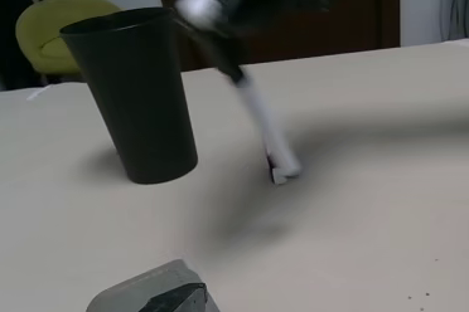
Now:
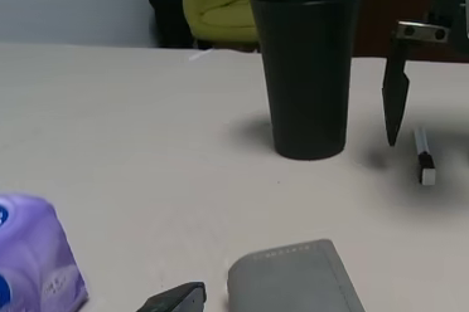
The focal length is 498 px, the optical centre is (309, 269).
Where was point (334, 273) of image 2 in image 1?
hidden
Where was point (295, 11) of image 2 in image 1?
[108, 39]
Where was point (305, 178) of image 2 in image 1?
[162, 200]
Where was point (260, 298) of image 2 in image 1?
out of view
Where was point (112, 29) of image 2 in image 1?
out of view
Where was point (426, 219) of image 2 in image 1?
[282, 216]
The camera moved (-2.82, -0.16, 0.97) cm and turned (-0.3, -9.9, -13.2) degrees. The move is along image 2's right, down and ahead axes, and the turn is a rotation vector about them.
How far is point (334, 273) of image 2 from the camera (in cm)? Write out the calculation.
Same point in image 1: hidden, so can't triangulate
Estimated depth ≈ 23.1 cm
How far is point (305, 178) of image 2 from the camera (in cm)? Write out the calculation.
Same point in image 1: (162, 200)
Lens distortion: small
Without the rotation = (162, 200) rotated by (0.3, 9.9, 13.2) degrees = (270, 179)
Disparity in x = 270 - 305 = -35 px
Pixels from centre = 270 - 309 = -39 px
Depth = (focal length × move right - pixels from centre × move ahead) / disparity = (498 × (-2.82) - (-39) × 0.97) / (-35) = (-1404.36 - (-37.83)) / (-35) = -1366.53 / (-35) = 39.0 cm
